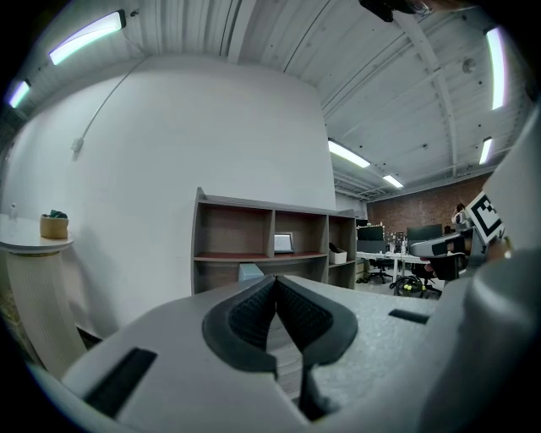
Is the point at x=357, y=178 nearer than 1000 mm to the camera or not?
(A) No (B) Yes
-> A
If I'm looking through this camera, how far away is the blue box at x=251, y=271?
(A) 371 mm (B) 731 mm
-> A
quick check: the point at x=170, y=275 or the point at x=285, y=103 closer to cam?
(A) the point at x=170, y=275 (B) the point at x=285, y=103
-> A
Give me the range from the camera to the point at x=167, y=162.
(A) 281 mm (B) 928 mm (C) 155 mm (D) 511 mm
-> D
